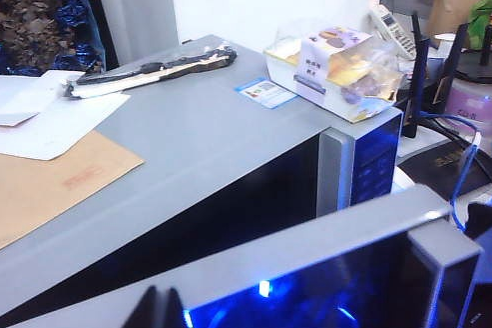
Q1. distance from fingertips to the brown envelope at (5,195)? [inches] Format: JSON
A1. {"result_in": 13.2}

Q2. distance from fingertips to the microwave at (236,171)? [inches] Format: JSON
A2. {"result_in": 11.9}

